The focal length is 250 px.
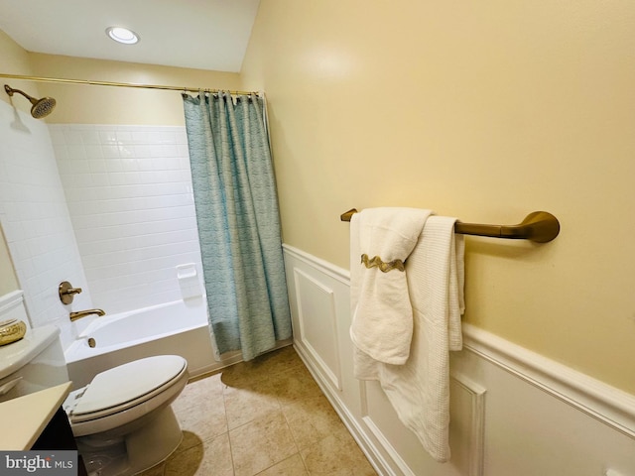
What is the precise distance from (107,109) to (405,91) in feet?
7.78

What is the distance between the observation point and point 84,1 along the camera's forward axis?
1378 mm

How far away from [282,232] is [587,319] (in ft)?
5.07

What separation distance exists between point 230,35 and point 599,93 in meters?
2.16

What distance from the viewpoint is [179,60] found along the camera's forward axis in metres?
1.99

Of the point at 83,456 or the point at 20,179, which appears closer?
the point at 83,456

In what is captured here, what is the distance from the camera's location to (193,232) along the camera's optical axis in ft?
7.46

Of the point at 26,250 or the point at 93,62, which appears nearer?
the point at 26,250

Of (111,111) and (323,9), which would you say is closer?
(323,9)

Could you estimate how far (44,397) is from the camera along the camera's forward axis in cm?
65

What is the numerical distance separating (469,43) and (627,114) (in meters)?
0.29

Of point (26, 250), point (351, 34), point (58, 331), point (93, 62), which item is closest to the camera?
point (351, 34)

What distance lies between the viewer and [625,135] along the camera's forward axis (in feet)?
1.09

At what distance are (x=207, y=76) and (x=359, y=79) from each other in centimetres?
199

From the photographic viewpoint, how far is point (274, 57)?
1451 mm

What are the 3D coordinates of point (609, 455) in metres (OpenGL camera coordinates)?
(0.47, -0.35, -0.39)

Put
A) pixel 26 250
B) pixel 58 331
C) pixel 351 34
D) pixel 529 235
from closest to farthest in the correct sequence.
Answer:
pixel 529 235
pixel 351 34
pixel 58 331
pixel 26 250

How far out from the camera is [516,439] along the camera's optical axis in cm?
52

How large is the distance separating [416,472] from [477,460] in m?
0.36

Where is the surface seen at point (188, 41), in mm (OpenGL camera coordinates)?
(-933, 1420, -1775)

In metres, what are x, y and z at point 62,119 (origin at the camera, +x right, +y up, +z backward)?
(-1.91, 0.88, -1.84)

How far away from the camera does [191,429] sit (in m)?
1.33

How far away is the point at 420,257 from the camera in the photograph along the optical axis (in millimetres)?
584
